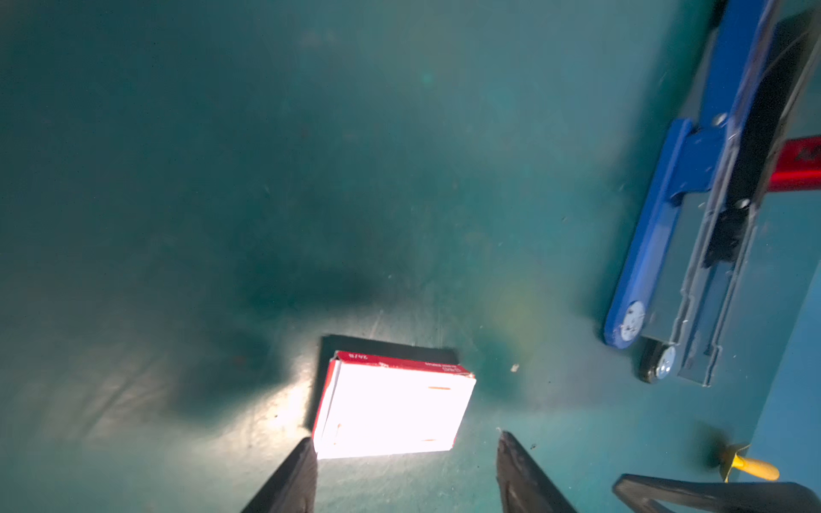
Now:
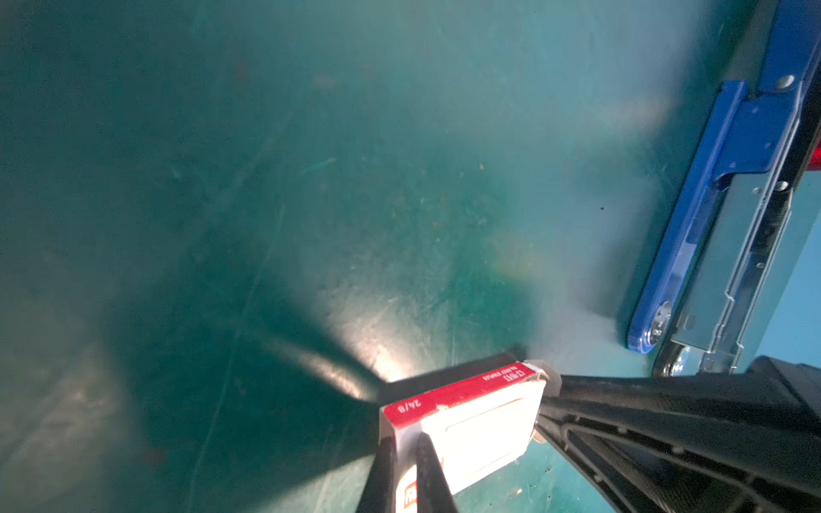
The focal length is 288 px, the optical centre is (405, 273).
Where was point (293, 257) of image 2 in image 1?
[326, 240]
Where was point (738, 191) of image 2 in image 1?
[689, 207]
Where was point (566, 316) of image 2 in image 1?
[539, 307]
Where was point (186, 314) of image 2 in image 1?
[263, 271]
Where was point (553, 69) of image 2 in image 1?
[509, 119]
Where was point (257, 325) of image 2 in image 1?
[302, 283]
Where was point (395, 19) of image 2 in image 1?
[393, 97]
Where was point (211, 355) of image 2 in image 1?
[274, 299]
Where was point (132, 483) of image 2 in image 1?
[223, 376]
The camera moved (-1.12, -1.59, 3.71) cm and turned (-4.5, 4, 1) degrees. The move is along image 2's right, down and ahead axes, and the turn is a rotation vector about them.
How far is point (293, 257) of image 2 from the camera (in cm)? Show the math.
Match in image 1: (326, 240)
Lens distortion: small
With the camera's turn undone = (326, 240) rotated by (4.5, -4, -1) degrees = (302, 217)
Parallax in y = 217 − 257 = -40 px
Pixels from centre = 217 − 273 = -56 px
Depth = (focal length × move down − pixels from centre × move ahead) / parallax = (288 × (-1.59) − (-56) × 3.71) / (-40) = (-457.92 − (-207.76)) / (-40) = -250.16 / (-40) = 6.3 cm
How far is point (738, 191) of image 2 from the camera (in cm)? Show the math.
Match in image 1: (689, 207)
Lens distortion: small
With the camera's turn undone = (689, 207) rotated by (4.5, -4, -1) degrees = (656, 183)
Parallax in x = 656 − 738 = -82 px
Pixels from centre = 656 − 405 = 251 px
Depth = (focal length × move right − pixels from centre × move ahead) / parallax = (288 × (-1.12) − 251 × 3.71) / (-82) = (-322.56 − 931.21) / (-82) = -1253.77 / (-82) = 15.3 cm
